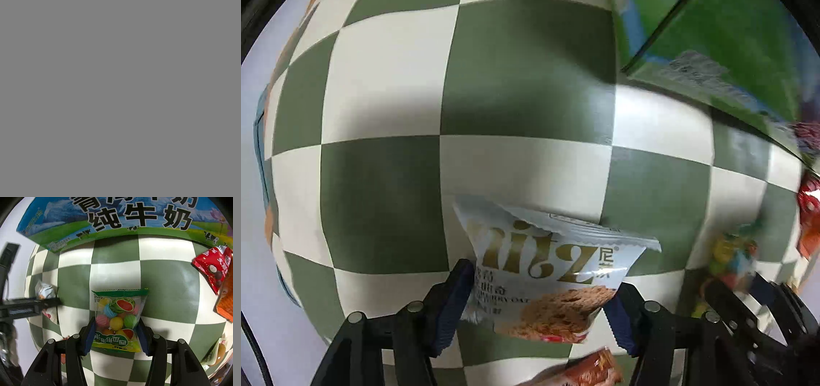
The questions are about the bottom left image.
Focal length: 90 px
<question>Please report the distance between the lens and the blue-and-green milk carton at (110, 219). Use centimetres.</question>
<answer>7.2 centimetres</answer>
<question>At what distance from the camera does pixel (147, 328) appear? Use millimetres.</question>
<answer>89 millimetres</answer>
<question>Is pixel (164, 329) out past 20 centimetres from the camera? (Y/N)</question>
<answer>N</answer>
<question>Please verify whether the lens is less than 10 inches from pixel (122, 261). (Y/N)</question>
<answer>Y</answer>
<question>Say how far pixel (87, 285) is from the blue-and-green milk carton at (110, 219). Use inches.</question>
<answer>3.8 inches</answer>
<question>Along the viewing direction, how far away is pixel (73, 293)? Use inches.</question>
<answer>5.4 inches</answer>
